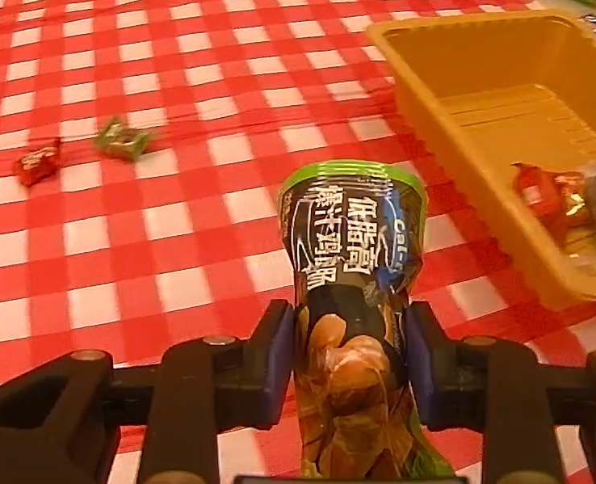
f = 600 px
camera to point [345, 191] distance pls 17.3 cm
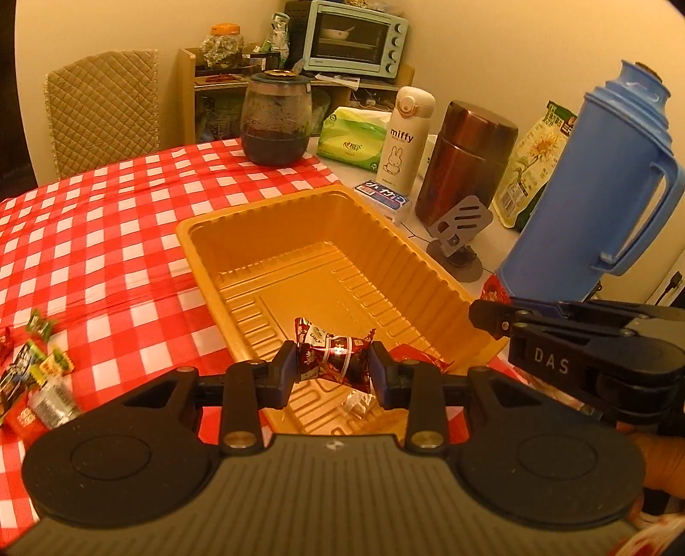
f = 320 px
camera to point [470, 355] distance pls 26.7 cm
